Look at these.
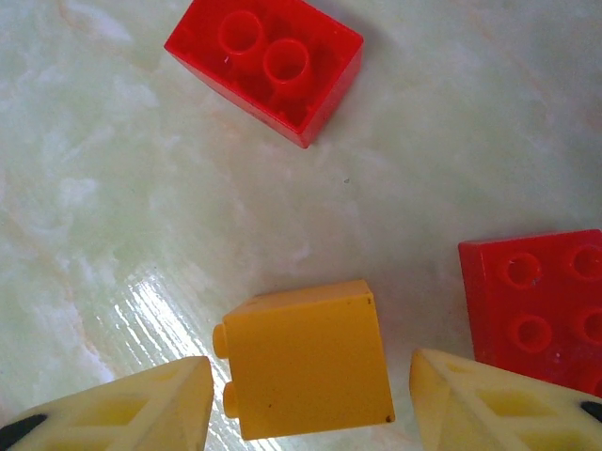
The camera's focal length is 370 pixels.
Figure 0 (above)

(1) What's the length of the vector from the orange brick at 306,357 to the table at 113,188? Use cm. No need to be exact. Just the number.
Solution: 9
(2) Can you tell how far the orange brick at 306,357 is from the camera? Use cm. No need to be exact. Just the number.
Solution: 9
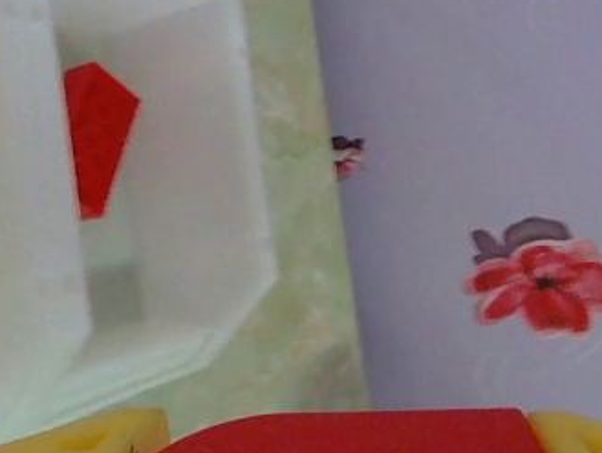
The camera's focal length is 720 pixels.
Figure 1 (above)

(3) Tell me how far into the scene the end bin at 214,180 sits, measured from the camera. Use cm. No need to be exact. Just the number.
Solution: 34
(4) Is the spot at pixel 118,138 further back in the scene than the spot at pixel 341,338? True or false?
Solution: false
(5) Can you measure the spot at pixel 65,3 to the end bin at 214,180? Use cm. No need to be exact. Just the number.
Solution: 10
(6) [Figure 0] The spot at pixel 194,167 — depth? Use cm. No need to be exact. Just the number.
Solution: 13
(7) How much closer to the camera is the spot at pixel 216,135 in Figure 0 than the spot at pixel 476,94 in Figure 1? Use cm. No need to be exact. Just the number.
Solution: 40
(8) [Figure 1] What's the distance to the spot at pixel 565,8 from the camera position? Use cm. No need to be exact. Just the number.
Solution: 48
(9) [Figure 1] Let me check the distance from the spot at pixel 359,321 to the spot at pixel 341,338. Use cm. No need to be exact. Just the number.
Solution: 7
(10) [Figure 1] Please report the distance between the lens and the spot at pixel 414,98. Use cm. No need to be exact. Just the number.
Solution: 55
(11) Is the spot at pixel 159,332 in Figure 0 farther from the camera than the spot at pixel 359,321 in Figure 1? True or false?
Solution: false
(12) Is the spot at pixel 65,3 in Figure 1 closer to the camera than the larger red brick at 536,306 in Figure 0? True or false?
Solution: false
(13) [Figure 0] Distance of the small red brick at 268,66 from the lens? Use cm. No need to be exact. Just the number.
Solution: 10
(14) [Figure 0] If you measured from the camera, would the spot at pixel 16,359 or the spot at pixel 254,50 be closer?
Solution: spot at pixel 254,50
